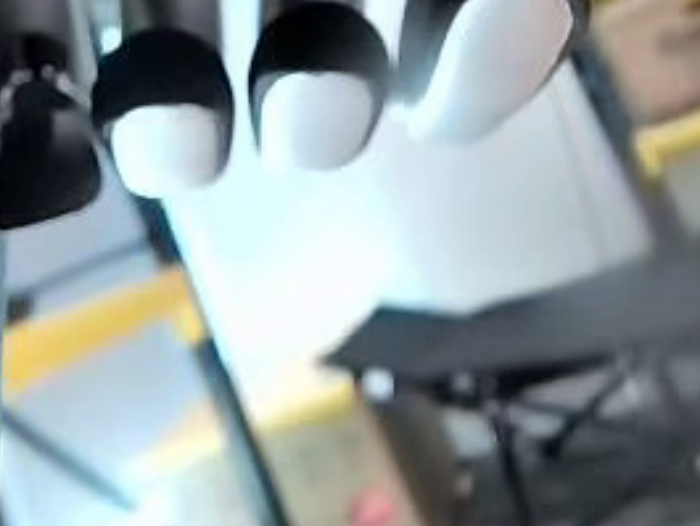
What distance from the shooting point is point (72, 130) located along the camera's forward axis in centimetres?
10.6

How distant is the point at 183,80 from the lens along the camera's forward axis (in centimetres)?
10.4

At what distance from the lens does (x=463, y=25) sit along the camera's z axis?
0.336 feet

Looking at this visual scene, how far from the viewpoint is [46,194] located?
0.353 ft

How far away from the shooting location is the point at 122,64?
0.336 feet

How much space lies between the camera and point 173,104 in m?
0.102

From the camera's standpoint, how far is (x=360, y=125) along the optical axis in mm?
114
